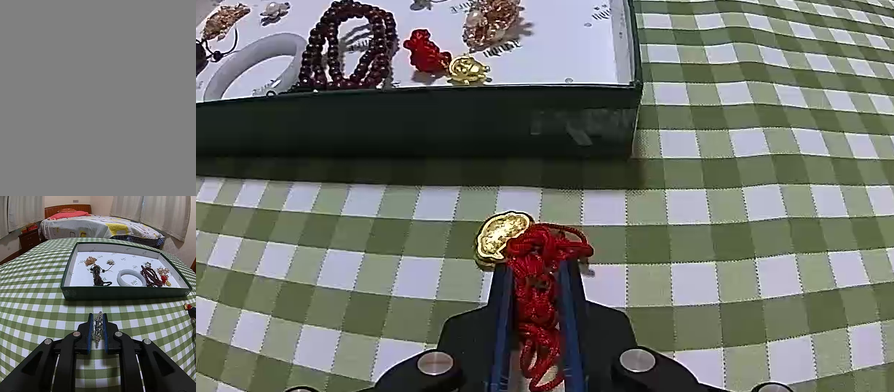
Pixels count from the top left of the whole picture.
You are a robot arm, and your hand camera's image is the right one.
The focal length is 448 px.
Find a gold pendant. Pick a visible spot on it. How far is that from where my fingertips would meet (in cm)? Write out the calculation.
Where the fingertips would meet: at (539, 289), depth ≈ 12.9 cm
Gold pendant: at (497, 243), depth ≈ 13.8 cm
Forward = object depth - fingertip depth = 13.8 - 12.9 = 0.9 cm
Right of the fingertips ≈ -1.3 cm
Down from the fingertips ≈ -1.2 cm
Straight-line distance = sqrt(forward^2 + right^2 + down^2) = sqrt(0.9^2 + (-1.3)^2 + (-1.2)^2) = 2.0 cm
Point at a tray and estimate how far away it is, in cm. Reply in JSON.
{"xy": [364, 134], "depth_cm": 15.6}
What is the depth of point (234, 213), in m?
0.155
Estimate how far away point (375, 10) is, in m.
0.214
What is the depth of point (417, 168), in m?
0.164
